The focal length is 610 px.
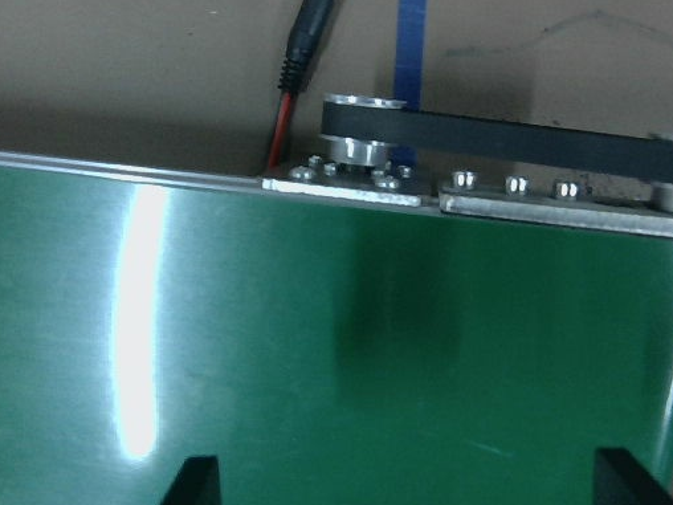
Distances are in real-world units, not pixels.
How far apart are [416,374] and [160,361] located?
78 millimetres

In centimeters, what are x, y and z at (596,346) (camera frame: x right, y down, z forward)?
(7.4, 2.7, 17.2)

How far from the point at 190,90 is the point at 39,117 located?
0.06 metres

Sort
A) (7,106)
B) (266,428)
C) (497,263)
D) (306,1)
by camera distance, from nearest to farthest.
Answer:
(497,263) → (266,428) → (306,1) → (7,106)

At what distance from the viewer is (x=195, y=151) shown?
24.3cm

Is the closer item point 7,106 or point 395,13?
point 395,13

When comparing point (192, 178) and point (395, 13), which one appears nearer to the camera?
point (192, 178)

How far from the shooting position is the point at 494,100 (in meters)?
0.23

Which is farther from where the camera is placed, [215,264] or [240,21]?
[240,21]

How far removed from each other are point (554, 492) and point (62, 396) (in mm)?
155

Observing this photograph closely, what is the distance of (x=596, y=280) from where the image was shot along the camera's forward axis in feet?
0.55

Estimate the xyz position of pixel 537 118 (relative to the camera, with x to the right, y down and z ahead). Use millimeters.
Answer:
(75, -50, 225)

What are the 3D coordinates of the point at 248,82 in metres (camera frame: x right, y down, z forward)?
(-0.034, -0.065, 0.234)

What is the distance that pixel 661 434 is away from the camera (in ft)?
0.58

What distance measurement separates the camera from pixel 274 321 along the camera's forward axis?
0.18 metres

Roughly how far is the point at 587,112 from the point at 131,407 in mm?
188

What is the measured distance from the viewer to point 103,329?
18.9 centimetres

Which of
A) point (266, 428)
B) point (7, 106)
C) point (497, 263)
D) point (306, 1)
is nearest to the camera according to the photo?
point (497, 263)

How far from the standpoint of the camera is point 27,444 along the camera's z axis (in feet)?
0.66

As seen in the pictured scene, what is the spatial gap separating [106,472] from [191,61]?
0.487ft

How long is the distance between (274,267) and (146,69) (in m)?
0.11

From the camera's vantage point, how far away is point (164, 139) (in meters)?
0.24

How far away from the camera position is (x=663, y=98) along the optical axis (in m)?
0.22
